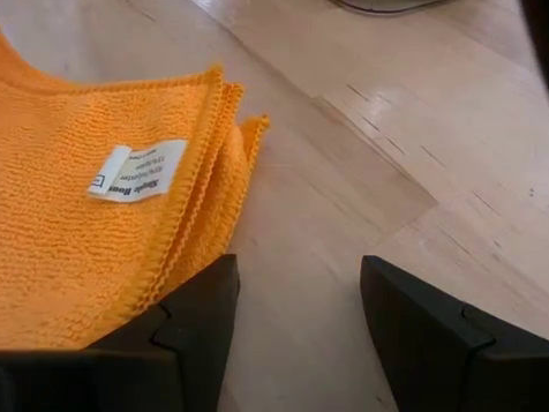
Find how much the white label is above or below the end effector axis, per the wrist camera. Tell me briefly.
Go 0.9 inches up.

gripper to the white label: go left or go right? Tell me briefly.
Left, that's it.

